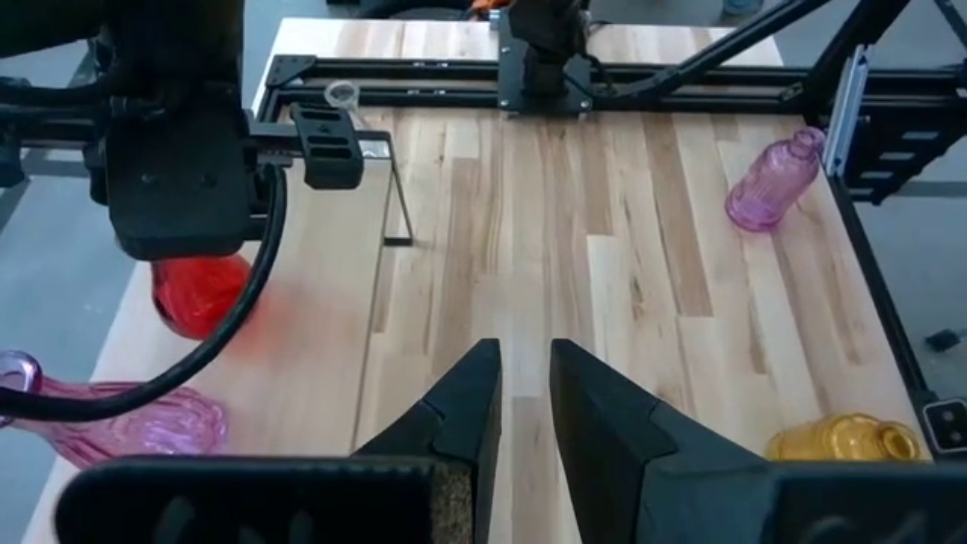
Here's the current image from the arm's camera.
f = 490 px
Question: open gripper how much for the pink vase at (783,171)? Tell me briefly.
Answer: Something like 6.2 centimeters.

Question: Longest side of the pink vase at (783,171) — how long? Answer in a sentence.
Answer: I'd put the pink vase at (783,171) at 13.0 centimeters.

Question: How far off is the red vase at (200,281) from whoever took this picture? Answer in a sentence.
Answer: It's about 32.4 centimeters away.

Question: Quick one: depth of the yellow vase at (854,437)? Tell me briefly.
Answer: Close to 37.6 centimeters.

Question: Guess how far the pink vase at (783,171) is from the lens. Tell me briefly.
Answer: Depth: 51.4 centimeters.

